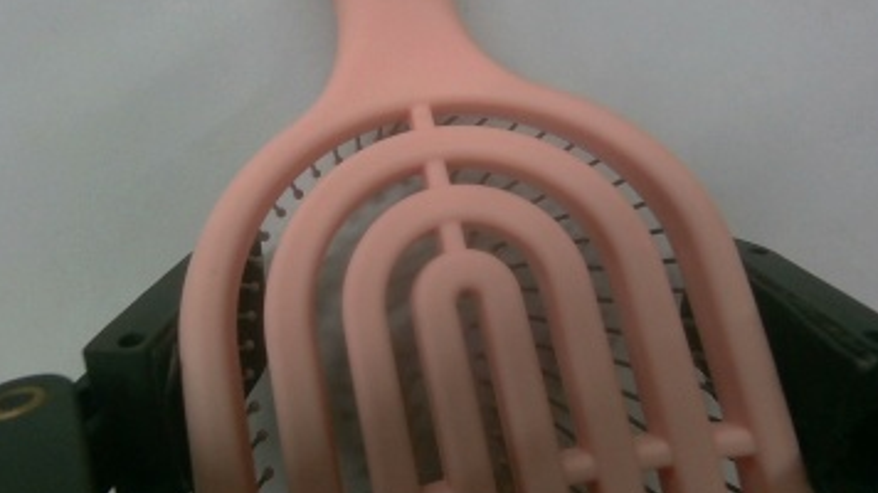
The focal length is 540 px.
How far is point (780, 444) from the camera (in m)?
0.06
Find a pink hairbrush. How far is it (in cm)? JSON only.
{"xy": [583, 432], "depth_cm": 6.1}
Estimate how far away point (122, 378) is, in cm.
6.5
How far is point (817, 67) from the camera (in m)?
0.11
